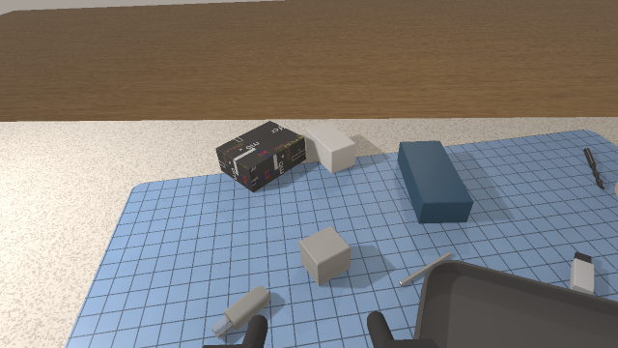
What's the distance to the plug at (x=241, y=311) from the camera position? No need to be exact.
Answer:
From the viewpoint of this photo, the plug at (x=241, y=311) is 29cm away.
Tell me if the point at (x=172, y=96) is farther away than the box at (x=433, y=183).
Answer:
yep
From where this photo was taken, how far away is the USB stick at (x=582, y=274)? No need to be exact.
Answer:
The depth of the USB stick at (x=582, y=274) is 31cm.
